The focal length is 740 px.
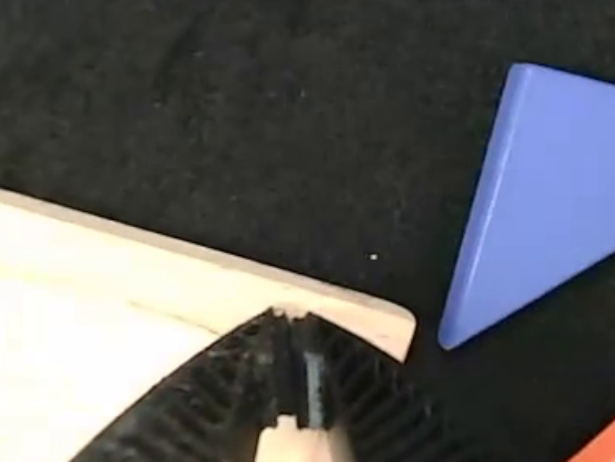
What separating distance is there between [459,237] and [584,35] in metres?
0.039

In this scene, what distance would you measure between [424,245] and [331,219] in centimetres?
1.7

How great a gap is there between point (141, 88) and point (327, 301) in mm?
46

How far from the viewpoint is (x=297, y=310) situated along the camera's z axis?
0.412ft

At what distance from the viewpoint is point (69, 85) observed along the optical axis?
0.119 m

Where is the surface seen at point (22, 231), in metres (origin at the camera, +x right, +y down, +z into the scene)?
(-0.045, 0.000, 0.122)

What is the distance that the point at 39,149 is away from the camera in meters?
0.120

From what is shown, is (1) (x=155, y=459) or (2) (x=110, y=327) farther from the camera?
(2) (x=110, y=327)

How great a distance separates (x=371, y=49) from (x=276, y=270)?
0.040 m

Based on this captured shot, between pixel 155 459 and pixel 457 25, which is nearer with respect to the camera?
pixel 155 459

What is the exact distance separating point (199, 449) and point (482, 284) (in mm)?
53

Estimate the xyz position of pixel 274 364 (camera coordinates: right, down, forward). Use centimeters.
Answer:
(-0.5, 2.1, 11.5)

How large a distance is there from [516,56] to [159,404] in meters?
0.078

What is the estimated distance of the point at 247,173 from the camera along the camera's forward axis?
0.401ft

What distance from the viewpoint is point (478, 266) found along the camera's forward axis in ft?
0.397

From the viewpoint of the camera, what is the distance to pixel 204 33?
0.386 ft

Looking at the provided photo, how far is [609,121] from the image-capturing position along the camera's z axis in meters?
0.117

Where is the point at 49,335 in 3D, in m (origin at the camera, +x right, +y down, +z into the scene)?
(-0.043, 0.017, 0.126)

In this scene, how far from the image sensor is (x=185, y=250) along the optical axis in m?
0.124

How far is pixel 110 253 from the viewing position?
123 millimetres
